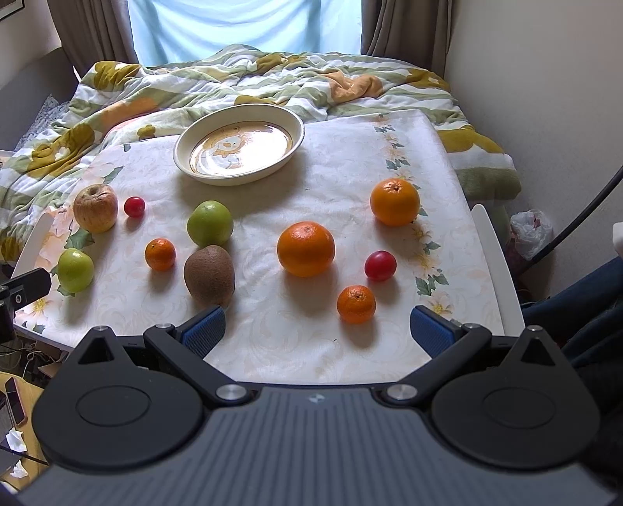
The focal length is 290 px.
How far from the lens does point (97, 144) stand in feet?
2.611

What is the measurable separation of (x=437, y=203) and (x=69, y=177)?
1.038 metres

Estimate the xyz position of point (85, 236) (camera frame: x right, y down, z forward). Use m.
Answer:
(-0.330, -0.003, 0.322)

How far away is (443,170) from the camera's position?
1.230ft

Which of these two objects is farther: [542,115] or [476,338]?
[542,115]

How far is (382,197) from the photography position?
0.306 metres

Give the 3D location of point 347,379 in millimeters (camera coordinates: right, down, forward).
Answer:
(28, 119, 226)

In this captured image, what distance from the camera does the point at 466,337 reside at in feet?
0.255

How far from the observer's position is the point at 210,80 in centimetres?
89.6

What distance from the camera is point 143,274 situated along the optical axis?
0.289 m

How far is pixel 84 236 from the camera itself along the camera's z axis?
1.055 feet

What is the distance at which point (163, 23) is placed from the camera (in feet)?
3.599

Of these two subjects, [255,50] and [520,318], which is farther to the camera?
[255,50]

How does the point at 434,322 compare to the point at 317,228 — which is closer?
the point at 434,322

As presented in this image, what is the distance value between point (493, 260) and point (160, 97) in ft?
3.502

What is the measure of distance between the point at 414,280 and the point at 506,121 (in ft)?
2.812

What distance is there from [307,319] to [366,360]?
0.219ft

